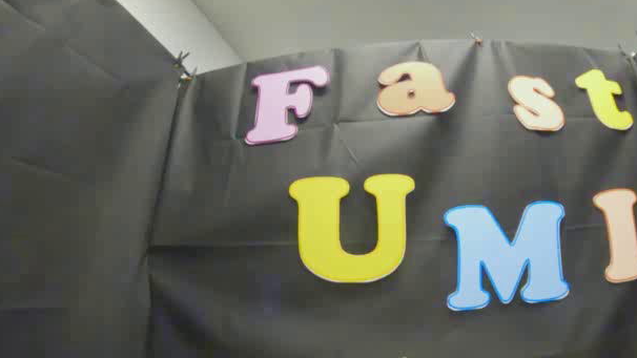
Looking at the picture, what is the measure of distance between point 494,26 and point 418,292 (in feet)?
8.605

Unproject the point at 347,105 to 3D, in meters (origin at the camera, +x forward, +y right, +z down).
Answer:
(1.096, 0.096, -0.281)

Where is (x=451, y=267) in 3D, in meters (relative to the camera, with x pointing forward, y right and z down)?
(0.815, 0.357, 0.259)

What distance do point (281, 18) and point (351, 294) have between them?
2710 millimetres

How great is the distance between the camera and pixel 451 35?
2.519 m

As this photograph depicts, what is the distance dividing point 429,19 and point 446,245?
2.390m

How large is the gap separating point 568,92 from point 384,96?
0.697 meters

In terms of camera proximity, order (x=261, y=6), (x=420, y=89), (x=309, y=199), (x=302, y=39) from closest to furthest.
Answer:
(x=309, y=199)
(x=420, y=89)
(x=261, y=6)
(x=302, y=39)

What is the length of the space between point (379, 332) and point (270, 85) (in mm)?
1023

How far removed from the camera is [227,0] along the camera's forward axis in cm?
240.7

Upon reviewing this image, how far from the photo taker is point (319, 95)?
1144 mm

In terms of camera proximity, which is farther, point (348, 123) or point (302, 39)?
point (302, 39)

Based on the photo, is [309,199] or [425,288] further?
[309,199]

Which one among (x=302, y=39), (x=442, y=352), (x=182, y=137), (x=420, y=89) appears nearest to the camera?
(x=442, y=352)

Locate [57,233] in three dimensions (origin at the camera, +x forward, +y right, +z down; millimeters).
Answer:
(689, -701, 138)

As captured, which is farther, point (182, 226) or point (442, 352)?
point (182, 226)

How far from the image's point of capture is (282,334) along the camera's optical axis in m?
0.831

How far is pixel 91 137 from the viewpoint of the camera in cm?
85.8

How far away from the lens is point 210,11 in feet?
8.317

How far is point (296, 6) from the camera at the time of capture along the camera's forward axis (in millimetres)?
2489

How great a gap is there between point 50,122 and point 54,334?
2.137ft

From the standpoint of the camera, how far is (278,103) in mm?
1167

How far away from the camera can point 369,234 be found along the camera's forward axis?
899mm
